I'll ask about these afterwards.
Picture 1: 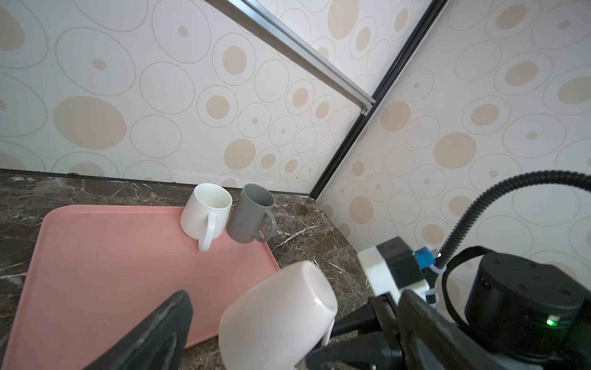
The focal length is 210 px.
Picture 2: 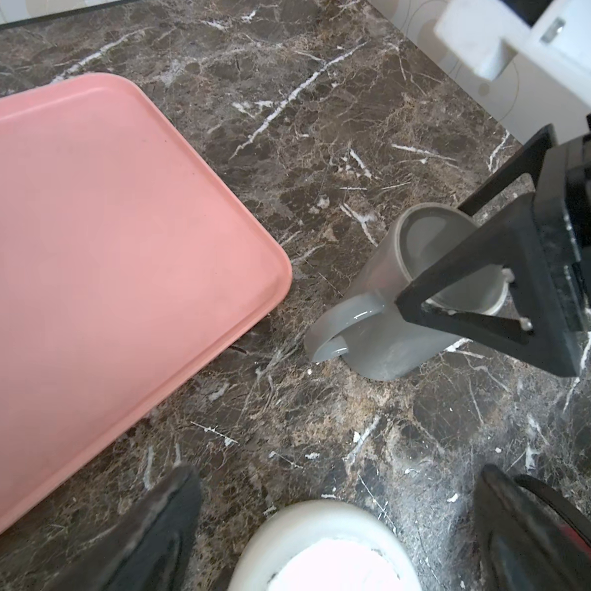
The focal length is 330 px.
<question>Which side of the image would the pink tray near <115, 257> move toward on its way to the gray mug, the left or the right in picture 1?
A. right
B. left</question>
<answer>A.</answer>
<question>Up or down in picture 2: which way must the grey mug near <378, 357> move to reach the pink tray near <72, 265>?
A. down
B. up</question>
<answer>B.</answer>
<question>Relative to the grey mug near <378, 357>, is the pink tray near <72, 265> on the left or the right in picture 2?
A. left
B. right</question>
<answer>A.</answer>
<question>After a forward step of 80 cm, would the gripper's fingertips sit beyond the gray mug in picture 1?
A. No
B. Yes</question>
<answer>B.</answer>
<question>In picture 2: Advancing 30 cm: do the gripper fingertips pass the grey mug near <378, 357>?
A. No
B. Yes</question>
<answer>B.</answer>
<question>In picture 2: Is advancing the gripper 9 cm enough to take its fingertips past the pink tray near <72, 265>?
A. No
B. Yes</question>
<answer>A.</answer>
